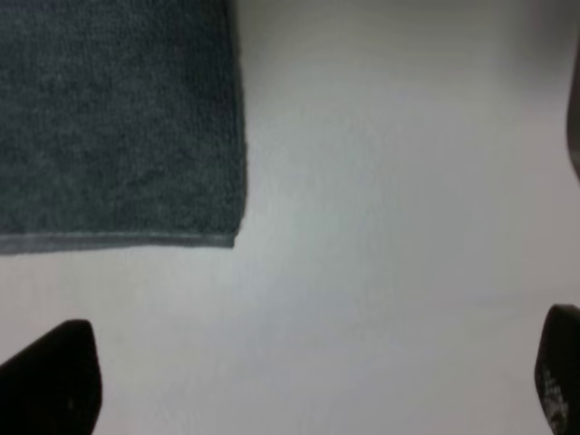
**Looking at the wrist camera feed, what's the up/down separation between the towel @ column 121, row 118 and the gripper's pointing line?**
3.5 centimeters up.

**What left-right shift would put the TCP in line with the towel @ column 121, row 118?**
6.1 centimeters to the left.

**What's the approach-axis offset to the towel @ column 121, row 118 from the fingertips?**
Approx. 8.3 centimeters.

